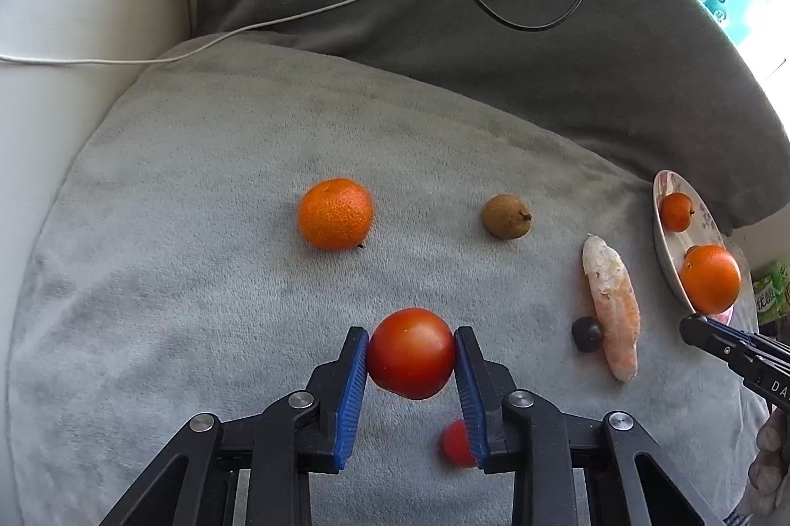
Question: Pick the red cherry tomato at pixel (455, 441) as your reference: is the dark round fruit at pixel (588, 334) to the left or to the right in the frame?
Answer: Right.

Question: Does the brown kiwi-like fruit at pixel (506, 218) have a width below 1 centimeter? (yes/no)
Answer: No.

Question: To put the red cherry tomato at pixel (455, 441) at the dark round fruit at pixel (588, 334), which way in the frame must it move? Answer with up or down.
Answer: Up.

